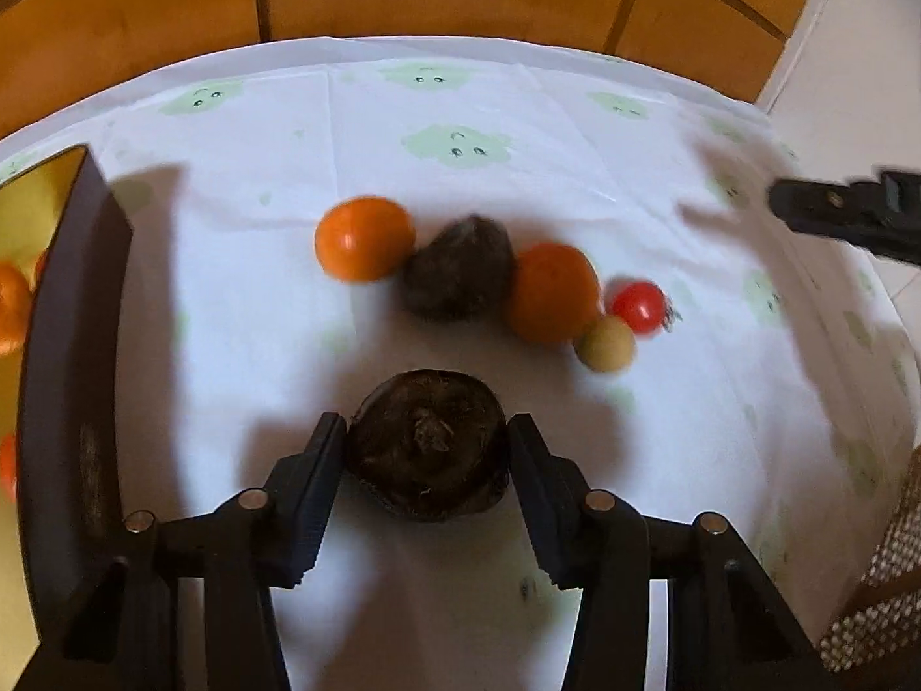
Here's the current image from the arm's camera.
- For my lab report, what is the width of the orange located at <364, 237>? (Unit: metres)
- approximately 0.037 meters
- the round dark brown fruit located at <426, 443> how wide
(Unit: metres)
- approximately 0.044 meters
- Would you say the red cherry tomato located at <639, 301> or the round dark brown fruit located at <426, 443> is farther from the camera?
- the red cherry tomato
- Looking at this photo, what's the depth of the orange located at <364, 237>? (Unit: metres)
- approximately 0.140 meters
